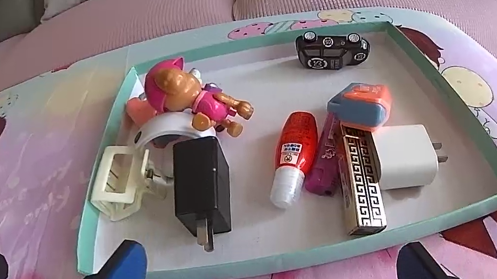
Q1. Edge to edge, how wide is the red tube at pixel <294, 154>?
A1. 1.0 in.

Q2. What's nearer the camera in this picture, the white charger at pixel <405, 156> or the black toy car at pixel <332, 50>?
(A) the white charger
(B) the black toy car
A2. A

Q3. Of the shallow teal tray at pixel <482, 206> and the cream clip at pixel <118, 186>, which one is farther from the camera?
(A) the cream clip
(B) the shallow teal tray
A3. A

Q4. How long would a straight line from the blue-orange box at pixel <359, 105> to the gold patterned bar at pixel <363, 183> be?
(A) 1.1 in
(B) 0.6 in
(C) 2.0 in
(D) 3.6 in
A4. C

